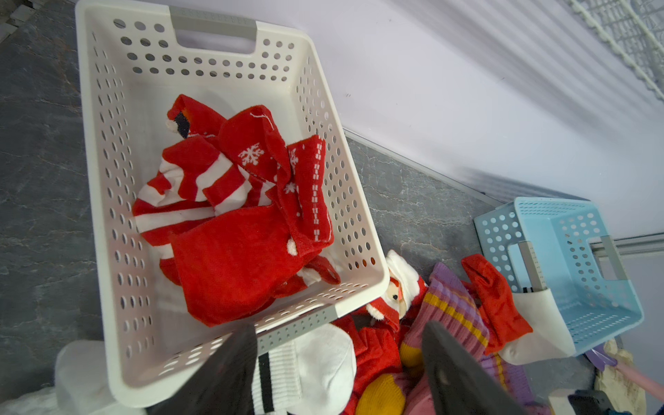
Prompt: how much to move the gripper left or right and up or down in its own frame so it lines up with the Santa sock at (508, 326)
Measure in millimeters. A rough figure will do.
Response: 231 to the right and 188 down

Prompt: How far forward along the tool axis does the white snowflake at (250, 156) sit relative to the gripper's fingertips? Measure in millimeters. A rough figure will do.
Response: 149

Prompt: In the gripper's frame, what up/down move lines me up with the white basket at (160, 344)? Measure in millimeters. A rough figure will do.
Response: 100 down

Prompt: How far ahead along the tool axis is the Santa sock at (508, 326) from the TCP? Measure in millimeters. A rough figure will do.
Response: 146

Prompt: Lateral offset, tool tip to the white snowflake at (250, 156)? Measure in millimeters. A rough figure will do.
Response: 78 to the left

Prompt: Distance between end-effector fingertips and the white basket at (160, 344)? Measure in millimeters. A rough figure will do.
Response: 189

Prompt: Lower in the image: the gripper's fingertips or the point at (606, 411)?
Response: the point at (606, 411)

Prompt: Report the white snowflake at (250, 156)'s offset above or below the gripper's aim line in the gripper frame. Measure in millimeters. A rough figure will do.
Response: 28 up

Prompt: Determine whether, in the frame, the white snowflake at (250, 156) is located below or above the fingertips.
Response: above

